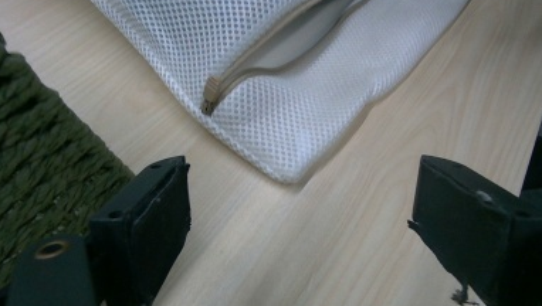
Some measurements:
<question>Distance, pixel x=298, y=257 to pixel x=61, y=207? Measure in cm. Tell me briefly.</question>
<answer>distance from pixel x=298, y=257 to pixel x=61, y=207 is roughly 11.4 centimetres</answer>
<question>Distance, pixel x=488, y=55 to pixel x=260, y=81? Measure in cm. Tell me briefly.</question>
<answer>distance from pixel x=488, y=55 to pixel x=260, y=81 is roughly 19.6 centimetres</answer>
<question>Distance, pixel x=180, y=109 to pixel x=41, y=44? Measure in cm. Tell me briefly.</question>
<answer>distance from pixel x=180, y=109 to pixel x=41, y=44 is roughly 15.1 centimetres</answer>
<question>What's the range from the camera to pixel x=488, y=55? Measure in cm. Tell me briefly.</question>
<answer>Along the camera's viewing axis, pixel x=488, y=55 is 24.9 centimetres out.</answer>
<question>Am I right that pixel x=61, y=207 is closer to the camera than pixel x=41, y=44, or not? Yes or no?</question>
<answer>yes</answer>
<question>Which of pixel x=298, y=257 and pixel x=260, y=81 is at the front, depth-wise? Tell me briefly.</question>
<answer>Looking at pixel x=298, y=257 and pixel x=260, y=81, what sits nearer the lens is pixel x=298, y=257.</answer>
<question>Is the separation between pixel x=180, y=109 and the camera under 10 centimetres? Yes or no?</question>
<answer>no</answer>
